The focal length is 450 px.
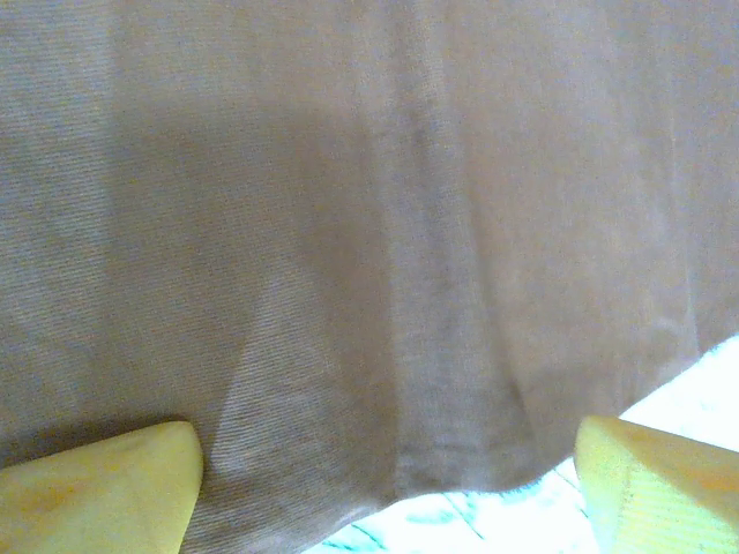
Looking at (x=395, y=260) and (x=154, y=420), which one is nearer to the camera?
(x=154, y=420)

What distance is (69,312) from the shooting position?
3.45 inches

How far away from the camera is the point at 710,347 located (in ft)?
0.560

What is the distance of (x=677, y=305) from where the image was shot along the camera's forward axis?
0.162 meters

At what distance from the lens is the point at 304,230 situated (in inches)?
4.17

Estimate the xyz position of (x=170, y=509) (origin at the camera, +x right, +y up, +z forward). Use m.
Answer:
(-0.040, -0.045, 0.087)

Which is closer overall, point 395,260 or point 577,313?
point 395,260

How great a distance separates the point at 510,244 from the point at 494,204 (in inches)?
0.51

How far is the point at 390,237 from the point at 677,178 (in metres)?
0.118

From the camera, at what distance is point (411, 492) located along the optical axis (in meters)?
0.120

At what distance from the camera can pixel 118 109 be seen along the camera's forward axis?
86 millimetres

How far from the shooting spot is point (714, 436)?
6.88 inches

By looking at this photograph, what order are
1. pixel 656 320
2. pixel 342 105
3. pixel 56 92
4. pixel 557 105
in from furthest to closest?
pixel 656 320 > pixel 557 105 > pixel 342 105 > pixel 56 92

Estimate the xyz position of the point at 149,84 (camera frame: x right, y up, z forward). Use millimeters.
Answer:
(-44, 38, 87)

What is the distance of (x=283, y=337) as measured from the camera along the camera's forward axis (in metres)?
0.104

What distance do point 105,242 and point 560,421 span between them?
133mm

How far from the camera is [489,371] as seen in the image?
12.8 centimetres

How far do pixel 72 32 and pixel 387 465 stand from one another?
11.7 centimetres

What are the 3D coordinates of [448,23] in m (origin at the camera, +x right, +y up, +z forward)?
(0.019, 0.066, 0.115)

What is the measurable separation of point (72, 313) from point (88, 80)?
0.146ft

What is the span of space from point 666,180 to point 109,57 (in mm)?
173

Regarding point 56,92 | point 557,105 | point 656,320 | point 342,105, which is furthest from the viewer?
point 656,320

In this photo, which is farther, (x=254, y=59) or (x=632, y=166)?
(x=632, y=166)
